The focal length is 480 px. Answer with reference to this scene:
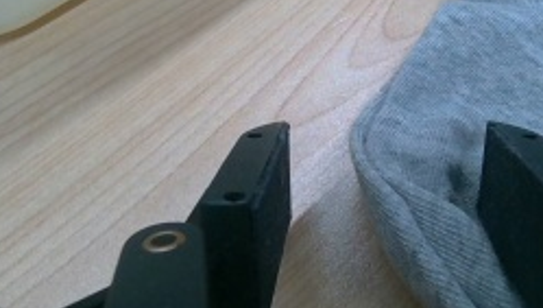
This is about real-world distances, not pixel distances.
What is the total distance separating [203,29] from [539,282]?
0.119 metres

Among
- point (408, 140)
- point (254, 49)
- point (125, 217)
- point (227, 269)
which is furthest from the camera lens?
point (254, 49)

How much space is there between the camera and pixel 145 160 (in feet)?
0.427

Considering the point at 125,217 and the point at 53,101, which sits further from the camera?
the point at 53,101

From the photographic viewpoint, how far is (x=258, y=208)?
0.238ft

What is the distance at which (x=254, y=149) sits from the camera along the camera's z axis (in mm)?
87

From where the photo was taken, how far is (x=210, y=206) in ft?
0.234

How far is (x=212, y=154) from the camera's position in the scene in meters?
0.128

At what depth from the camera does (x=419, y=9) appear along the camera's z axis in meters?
0.141

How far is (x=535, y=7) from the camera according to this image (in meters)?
0.118

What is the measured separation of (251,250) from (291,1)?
0.334ft

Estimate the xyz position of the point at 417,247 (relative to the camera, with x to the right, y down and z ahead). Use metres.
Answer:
(0.026, 0.017, 0.083)

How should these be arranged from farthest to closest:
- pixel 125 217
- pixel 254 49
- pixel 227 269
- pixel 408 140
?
pixel 254 49
pixel 125 217
pixel 408 140
pixel 227 269

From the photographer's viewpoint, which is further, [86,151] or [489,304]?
[86,151]

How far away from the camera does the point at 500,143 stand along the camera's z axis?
0.265 feet

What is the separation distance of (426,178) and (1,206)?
10.5cm

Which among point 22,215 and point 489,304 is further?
point 22,215

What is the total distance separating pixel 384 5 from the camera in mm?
145

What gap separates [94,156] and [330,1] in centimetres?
8.3

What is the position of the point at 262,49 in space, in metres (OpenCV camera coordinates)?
(-0.002, -0.031, 0.143)

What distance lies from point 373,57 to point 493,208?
0.213 feet

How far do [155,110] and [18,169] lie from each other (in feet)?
0.124

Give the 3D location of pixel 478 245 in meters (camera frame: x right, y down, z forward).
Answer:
(0.038, 0.017, 0.082)
